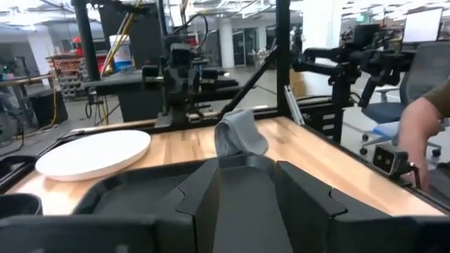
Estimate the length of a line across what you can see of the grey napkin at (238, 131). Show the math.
Real span ≈ 10.7 cm
Opposite edges: (214, 133), (257, 131)
Span in pixels = sqrt((257 - 214)^2 + (133 - 131)^2) = 43 px
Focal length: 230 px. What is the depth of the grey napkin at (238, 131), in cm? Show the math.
Depth = focal length * real span / span in pixels = 230 * 10.7 / 43 = 57.2 cm
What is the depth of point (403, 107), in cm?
220.6
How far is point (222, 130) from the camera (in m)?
0.557
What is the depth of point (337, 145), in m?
0.563
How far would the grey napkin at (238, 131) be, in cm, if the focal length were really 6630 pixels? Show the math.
Depth = focal length * real span / span in pixels = 6630 * 10.7 / 43 = 1649.8 cm
